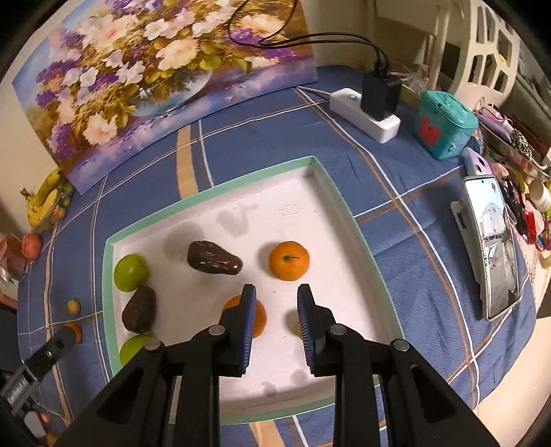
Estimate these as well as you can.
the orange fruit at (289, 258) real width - 35 mm.
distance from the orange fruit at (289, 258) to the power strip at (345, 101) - 259 mm.
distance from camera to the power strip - 262 mm.
